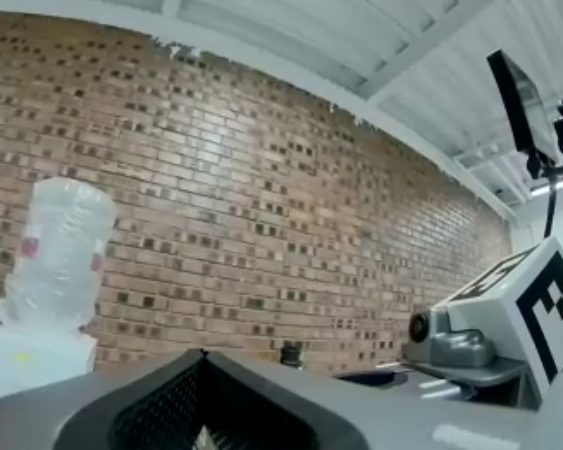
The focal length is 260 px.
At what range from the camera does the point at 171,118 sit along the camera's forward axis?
112.1 cm

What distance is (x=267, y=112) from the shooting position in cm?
145.2

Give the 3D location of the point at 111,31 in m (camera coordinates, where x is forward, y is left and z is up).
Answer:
(1.040, 0.862, 1.113)

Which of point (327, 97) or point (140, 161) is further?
point (327, 97)

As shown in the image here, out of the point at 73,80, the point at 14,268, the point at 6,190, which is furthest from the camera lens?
the point at 73,80

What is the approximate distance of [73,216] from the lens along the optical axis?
20.66 inches

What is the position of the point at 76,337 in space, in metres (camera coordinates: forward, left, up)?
(0.523, 0.539, -0.316)

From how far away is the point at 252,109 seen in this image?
1.399 m

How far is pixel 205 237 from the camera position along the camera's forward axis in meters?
1.085

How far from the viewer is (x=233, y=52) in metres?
1.445

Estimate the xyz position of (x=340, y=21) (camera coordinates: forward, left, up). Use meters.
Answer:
(1.612, -0.487, 1.391)

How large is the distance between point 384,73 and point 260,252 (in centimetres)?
176.5

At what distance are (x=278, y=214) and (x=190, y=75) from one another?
0.892 meters

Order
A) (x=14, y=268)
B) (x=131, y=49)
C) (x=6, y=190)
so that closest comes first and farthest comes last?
1. (x=14, y=268)
2. (x=6, y=190)
3. (x=131, y=49)

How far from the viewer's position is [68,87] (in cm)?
86.3

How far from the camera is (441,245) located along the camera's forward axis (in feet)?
7.207

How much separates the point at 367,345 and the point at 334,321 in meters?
0.311

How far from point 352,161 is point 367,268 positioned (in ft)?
2.240

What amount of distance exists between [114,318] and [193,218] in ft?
1.749

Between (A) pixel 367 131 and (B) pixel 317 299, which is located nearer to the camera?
(B) pixel 317 299

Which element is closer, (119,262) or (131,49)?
(119,262)

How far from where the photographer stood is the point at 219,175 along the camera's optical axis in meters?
1.190

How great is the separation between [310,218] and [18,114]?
5.049 feet
